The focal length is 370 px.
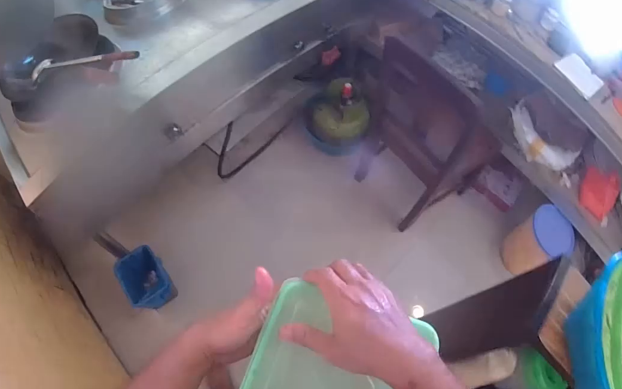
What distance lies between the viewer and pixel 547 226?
1.301 metres

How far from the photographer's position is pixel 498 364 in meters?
0.592

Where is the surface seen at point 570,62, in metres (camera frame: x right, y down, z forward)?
(0.917, -0.506, 1.013)

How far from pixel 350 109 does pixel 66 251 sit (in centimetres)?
121.8

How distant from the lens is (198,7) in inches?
44.31

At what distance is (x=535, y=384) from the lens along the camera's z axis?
53.6cm

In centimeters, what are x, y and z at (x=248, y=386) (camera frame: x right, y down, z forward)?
(-6.0, 18.9, 32.7)

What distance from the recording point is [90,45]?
87.5 centimetres

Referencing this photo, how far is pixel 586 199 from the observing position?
4.033 ft

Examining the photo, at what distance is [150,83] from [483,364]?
1043 mm

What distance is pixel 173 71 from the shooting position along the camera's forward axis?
935 millimetres

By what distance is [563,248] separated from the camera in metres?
1.286

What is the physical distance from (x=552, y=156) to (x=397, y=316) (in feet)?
4.006

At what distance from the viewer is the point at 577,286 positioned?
45.6 centimetres

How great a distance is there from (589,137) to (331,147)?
115.5 centimetres

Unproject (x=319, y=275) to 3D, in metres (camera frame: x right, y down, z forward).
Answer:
(0.009, 0.080, 0.363)
